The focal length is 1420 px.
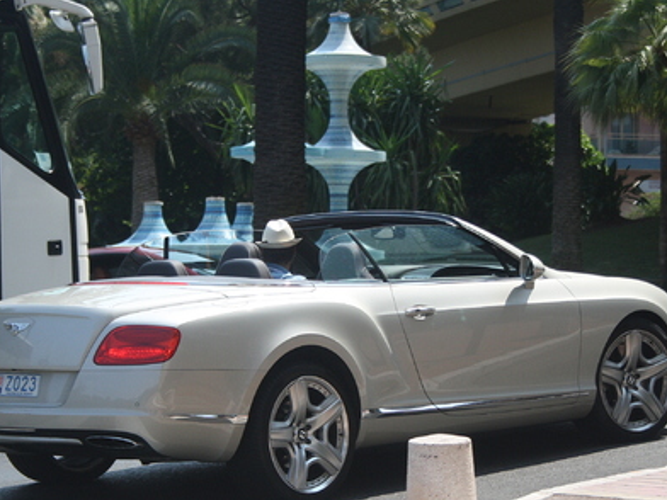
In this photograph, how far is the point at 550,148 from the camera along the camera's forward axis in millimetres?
53834

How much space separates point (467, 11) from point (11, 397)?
38087 mm

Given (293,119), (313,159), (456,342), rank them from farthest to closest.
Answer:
(313,159) > (293,119) > (456,342)

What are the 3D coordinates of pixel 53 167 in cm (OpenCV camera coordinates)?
(-266, -78, 1361)

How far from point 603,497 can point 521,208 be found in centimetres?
4043

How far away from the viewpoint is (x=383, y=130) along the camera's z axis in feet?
135

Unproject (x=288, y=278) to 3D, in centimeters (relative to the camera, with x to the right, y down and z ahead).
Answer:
(-25, 16, 797)

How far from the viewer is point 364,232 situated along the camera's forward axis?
27.8ft

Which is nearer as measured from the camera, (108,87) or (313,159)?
(313,159)

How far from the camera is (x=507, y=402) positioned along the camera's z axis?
327 inches

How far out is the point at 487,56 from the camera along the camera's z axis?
46881 millimetres

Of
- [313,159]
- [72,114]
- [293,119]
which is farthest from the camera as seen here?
[72,114]

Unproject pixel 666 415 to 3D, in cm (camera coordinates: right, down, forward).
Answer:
(219, 109, 931)

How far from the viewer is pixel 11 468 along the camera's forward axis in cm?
920

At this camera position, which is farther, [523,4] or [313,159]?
[523,4]

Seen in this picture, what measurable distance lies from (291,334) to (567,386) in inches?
87.0

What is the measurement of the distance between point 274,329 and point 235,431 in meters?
0.56

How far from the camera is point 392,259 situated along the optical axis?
8.35 meters

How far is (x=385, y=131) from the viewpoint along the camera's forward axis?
4177cm

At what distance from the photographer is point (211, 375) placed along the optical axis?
22.8 feet

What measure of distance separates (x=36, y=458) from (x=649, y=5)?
22.5 meters

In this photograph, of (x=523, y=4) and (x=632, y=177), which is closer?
(x=523, y=4)

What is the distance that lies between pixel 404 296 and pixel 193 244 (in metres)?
20.5
